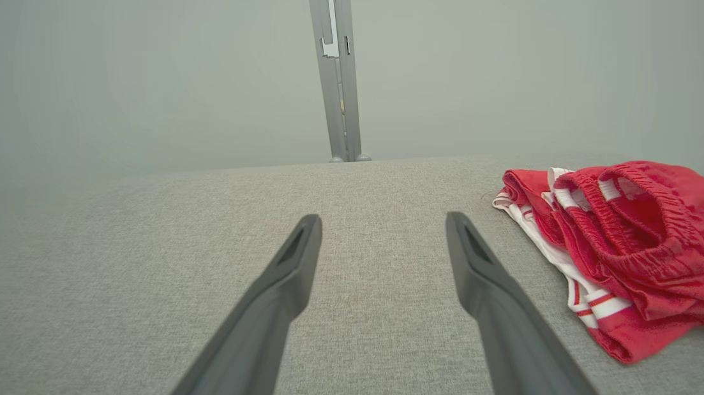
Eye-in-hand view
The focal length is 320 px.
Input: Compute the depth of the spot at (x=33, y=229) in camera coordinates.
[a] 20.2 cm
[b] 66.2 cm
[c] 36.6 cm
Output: c
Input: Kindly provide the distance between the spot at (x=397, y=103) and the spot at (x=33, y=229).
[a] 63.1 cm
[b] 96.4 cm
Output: a
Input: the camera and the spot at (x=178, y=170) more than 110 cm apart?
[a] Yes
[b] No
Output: b
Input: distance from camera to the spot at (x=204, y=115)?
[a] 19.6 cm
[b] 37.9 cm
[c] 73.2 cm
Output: c
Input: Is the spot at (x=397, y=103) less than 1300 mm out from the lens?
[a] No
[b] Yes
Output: b
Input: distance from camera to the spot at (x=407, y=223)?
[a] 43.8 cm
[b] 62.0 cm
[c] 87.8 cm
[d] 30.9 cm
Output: d
